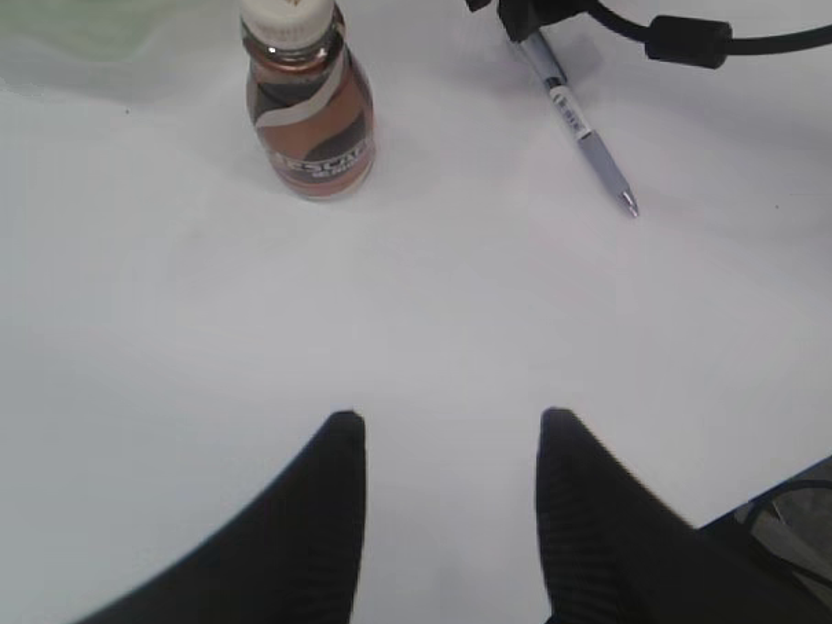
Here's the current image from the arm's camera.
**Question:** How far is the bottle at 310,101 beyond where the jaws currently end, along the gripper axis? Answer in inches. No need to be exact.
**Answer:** 7

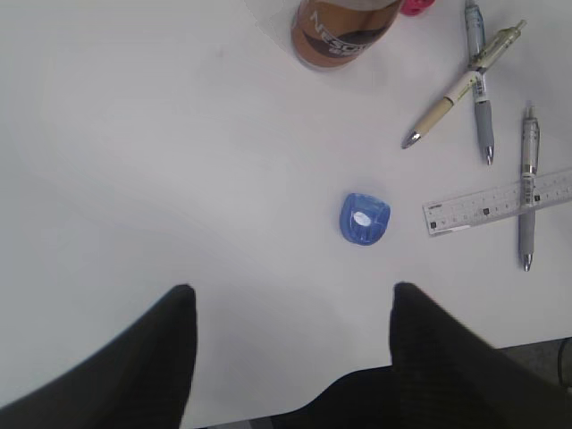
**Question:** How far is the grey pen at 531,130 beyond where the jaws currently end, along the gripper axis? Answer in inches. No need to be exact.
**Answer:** 12

